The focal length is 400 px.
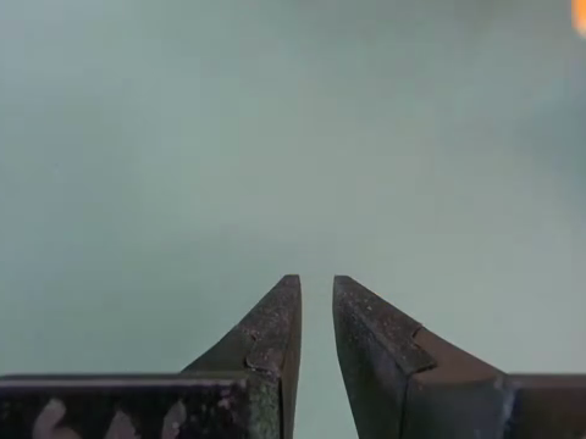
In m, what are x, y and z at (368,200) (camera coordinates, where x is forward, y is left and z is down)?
(0.170, -0.032, -0.008)

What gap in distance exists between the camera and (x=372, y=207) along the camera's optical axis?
6.72 inches

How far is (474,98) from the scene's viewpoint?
197mm

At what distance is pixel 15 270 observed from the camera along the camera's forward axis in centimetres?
11.6

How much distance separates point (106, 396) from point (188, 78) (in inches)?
4.93

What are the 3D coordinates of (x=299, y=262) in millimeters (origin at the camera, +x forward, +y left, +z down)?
(155, -3, 17)

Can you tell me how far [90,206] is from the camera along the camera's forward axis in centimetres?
12.5

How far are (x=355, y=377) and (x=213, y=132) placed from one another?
0.097 metres

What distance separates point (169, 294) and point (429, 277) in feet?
0.380

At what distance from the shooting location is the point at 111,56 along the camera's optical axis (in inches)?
5.07

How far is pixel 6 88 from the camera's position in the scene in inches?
4.57

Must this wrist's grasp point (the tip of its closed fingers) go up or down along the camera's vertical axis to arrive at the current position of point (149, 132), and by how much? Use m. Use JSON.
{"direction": "up", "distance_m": 0.050}

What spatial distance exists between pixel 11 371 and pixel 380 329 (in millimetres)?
112

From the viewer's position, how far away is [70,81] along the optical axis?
0.405ft

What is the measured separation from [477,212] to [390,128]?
64mm

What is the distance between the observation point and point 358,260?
167 mm

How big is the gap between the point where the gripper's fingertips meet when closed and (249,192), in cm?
5.4

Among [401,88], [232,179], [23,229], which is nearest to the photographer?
[23,229]

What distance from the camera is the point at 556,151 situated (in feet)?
0.729

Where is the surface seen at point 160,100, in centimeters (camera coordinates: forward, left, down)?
(13.5, 4.6, -4.1)

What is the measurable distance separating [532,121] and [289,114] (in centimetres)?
14.3

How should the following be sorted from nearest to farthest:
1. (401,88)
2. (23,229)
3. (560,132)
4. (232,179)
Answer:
(23,229)
(232,179)
(401,88)
(560,132)

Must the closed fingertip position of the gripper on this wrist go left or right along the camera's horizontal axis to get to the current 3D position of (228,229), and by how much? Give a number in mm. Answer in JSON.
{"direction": "left", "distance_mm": 30}

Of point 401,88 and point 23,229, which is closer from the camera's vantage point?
point 23,229

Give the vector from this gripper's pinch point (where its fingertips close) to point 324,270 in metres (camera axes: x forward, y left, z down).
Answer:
(0.050, -0.005, 0.000)

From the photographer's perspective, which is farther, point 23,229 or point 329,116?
point 329,116
